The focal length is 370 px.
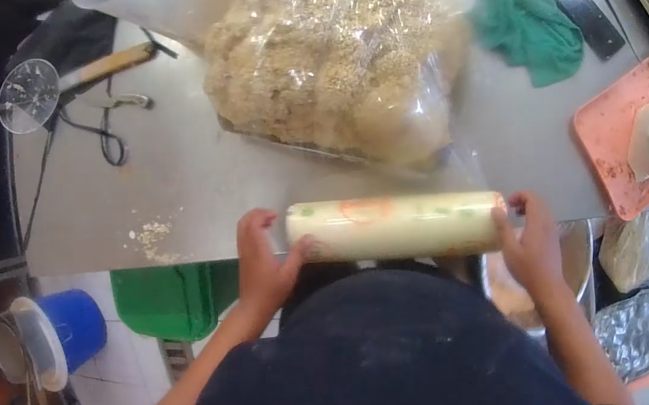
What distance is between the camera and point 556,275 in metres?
0.399

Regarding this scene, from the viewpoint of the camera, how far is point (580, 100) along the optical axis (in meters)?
0.491

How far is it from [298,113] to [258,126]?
78 mm

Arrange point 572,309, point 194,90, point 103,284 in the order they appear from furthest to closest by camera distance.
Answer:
point 103,284
point 194,90
point 572,309

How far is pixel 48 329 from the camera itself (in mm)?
1233

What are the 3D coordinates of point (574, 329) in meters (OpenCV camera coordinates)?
(0.305, 0.149, 0.353)

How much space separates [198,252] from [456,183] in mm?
456

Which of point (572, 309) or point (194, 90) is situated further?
point (194, 90)

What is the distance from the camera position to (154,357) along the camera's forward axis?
5.545ft

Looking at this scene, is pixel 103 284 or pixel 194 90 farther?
pixel 103 284

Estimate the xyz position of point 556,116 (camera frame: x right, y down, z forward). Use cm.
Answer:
(37.4, -14.8, 50.1)

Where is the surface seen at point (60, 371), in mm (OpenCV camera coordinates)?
(-1190, 718, 1196)

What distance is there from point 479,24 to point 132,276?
1068 mm

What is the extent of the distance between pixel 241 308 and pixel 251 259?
6.8 centimetres

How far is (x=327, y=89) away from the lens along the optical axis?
46.7cm

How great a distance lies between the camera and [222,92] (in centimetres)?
50.1

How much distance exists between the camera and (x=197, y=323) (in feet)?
3.095

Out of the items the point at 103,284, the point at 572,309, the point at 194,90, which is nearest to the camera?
the point at 572,309

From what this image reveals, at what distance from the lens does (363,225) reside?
0.497m

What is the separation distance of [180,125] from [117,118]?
0.169m

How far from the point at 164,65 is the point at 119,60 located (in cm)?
12.4

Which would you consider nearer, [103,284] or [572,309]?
[572,309]

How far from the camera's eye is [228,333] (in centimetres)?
45.8
